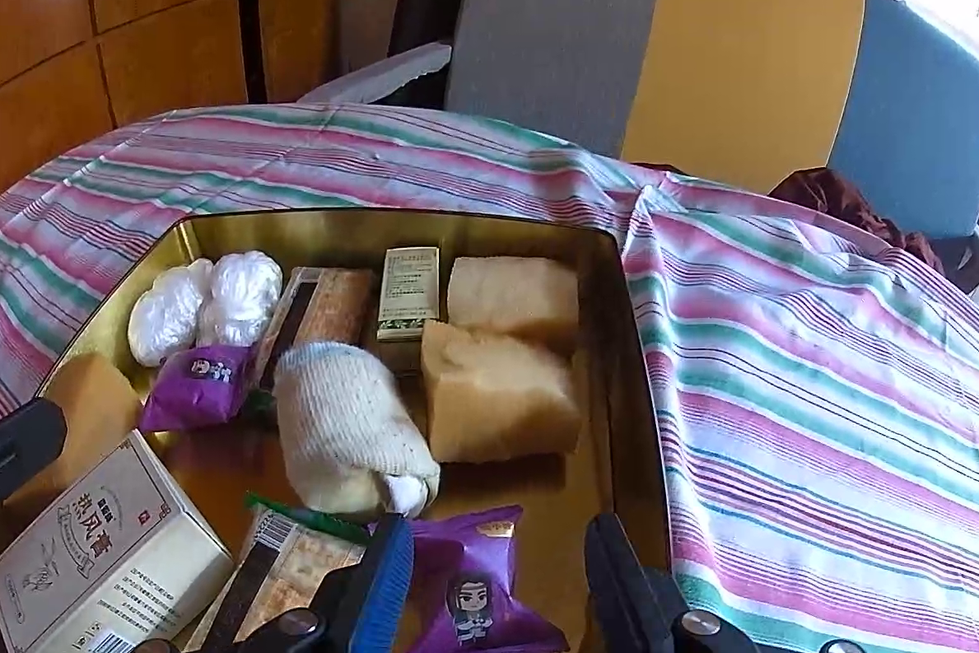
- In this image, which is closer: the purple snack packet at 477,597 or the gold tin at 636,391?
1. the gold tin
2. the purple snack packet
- 2
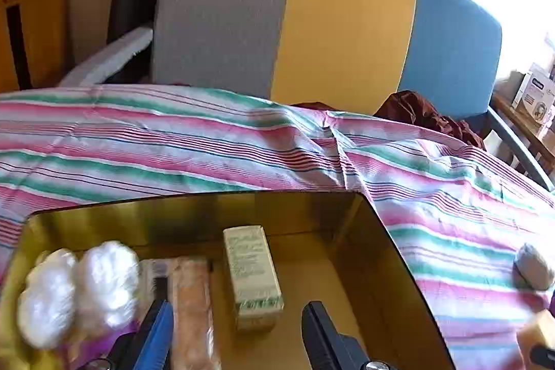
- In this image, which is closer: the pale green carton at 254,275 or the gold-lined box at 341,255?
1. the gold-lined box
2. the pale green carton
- 2
